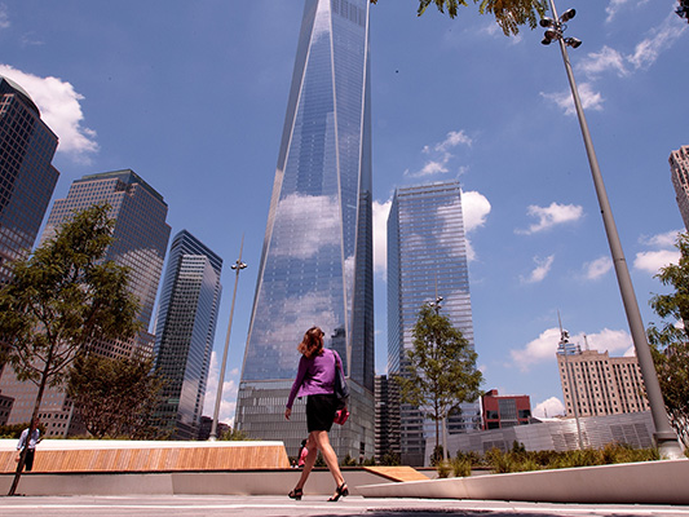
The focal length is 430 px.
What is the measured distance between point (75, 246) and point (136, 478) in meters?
7.34

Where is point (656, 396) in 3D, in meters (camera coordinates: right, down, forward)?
(4.95, 2.18, 6.57)

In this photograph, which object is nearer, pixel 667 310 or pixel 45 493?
pixel 45 493

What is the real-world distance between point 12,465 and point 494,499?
1485 centimetres

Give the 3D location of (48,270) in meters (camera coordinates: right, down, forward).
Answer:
(-8.75, 0.37, 13.44)

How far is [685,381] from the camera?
18.4 meters

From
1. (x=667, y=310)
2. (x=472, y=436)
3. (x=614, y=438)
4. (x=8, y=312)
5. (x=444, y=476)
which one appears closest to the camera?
(x=444, y=476)

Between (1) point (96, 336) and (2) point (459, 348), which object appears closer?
(1) point (96, 336)

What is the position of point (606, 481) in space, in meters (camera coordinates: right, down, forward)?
(3.28, 2.77, 5.20)

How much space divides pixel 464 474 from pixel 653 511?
6672mm

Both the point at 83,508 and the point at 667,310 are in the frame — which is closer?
the point at 83,508

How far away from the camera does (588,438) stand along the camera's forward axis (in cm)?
4665

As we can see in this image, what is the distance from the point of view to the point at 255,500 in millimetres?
6767

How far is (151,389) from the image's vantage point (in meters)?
34.4

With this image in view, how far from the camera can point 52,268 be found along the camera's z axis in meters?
13.5

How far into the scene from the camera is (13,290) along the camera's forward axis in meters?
13.6

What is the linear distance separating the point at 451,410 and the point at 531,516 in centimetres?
2176

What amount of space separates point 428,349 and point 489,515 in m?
21.5

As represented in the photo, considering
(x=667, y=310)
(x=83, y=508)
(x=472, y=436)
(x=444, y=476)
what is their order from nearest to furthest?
(x=83, y=508), (x=444, y=476), (x=667, y=310), (x=472, y=436)

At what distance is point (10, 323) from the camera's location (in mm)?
13105

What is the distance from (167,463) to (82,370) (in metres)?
20.4

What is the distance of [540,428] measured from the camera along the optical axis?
47.4 metres

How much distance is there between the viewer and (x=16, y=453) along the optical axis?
47.2 ft
